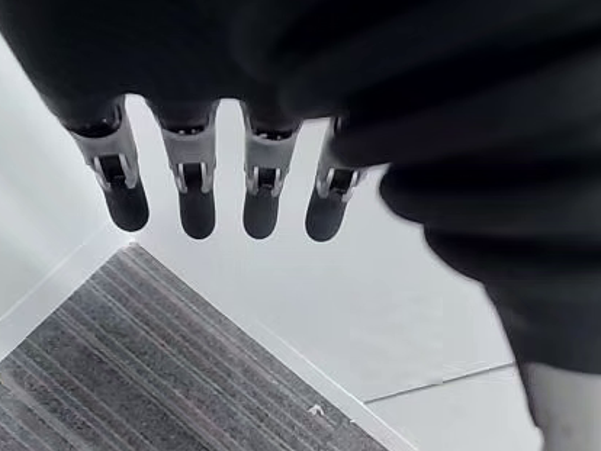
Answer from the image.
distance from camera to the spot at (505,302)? roughly 73 millimetres
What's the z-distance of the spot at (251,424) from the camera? roughly 628 millimetres
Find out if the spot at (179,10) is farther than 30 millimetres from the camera yep
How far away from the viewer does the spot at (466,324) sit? roughly 320 millimetres
